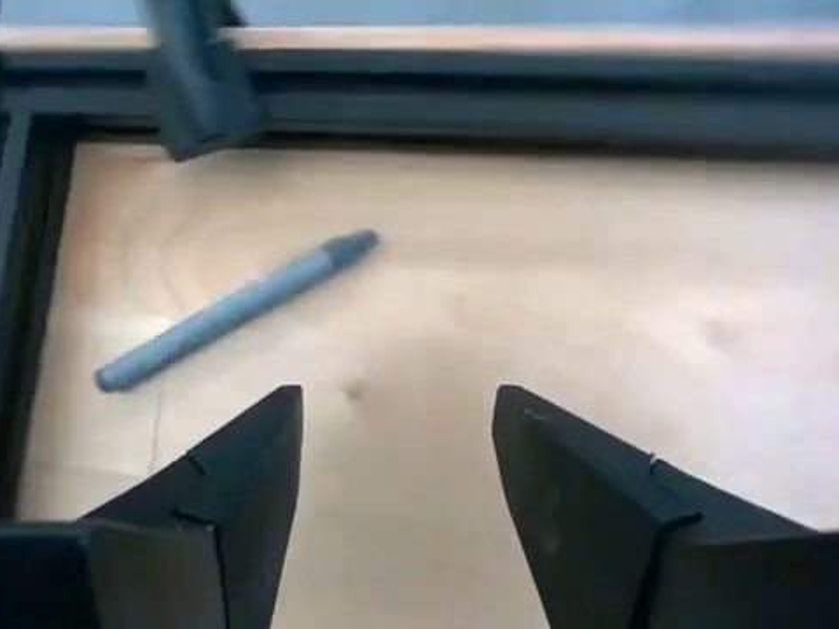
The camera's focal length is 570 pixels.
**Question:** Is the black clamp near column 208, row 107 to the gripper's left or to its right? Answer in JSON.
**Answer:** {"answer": "left"}

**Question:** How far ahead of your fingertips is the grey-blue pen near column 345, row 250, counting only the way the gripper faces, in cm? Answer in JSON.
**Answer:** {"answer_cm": 5.7}

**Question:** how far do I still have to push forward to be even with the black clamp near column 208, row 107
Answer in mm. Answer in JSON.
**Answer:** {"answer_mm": 51}

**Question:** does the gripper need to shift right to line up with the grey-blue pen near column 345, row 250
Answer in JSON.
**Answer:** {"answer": false}

